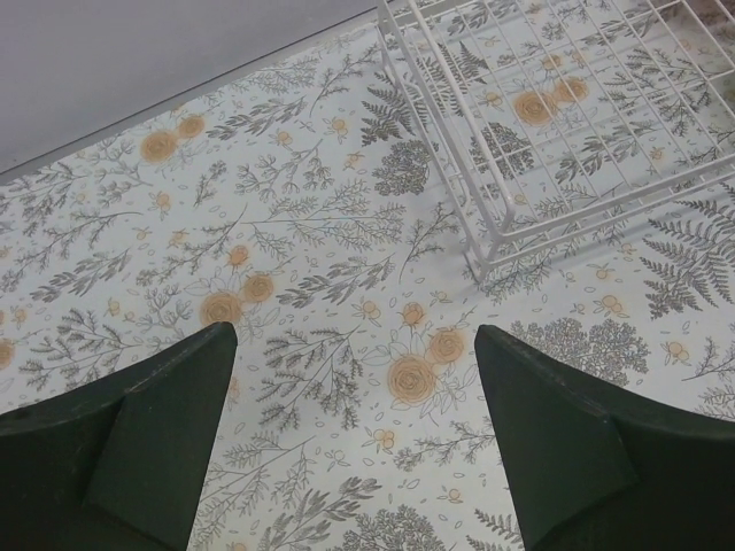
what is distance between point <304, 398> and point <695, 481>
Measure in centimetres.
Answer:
It's about 34.6 cm.
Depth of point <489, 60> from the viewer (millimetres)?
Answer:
Looks like 460 mm.
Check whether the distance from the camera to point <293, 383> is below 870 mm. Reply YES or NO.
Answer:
YES
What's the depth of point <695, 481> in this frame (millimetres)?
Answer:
Looks like 55 mm.
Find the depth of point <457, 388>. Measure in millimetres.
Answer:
I'd say 369 mm.
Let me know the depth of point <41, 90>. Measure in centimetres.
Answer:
Somewhere near 44.9 cm.
